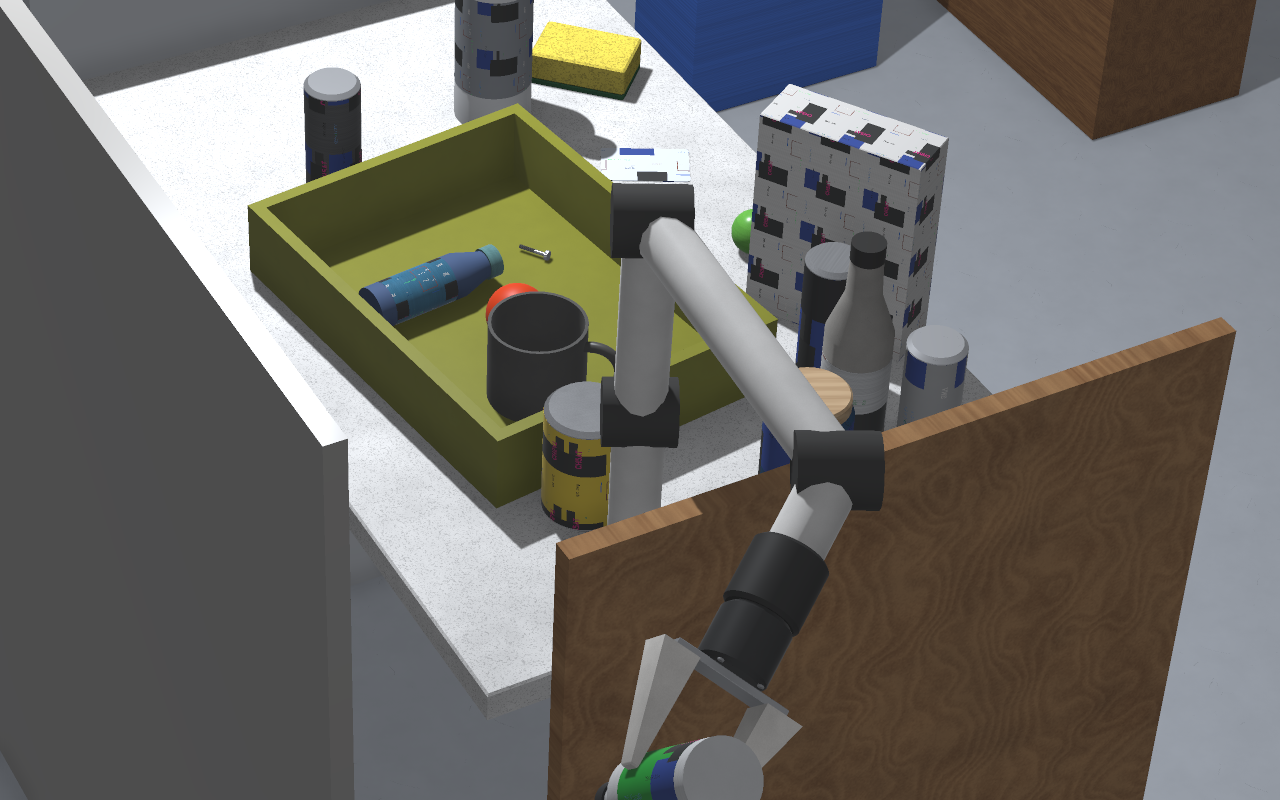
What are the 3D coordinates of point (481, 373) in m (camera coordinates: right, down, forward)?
(-0.142, -0.024, 2.960)

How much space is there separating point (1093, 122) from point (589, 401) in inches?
81.07

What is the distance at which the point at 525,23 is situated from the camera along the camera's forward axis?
3.19 meters

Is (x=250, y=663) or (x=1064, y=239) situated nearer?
(x=250, y=663)

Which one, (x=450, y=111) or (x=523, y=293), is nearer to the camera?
(x=523, y=293)

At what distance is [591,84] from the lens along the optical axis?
3303mm

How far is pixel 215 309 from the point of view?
8.248 ft

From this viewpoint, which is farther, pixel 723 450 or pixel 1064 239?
pixel 1064 239

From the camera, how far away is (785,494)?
2.46 metres

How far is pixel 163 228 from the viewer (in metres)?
2.57

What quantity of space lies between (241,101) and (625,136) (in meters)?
0.38

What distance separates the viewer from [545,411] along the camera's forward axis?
2.76 metres

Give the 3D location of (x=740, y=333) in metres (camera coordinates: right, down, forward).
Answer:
(0.072, -0.048, 2.383)

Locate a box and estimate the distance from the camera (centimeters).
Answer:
[841, 195], 292.7 centimeters

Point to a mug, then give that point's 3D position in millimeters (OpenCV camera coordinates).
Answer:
(536, 351), at (-93, -43, 2965)

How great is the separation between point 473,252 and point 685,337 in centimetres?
21.1

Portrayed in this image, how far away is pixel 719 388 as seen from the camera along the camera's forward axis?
2.92 metres

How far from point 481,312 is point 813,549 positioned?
2.666ft

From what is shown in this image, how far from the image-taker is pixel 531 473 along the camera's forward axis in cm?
282.8
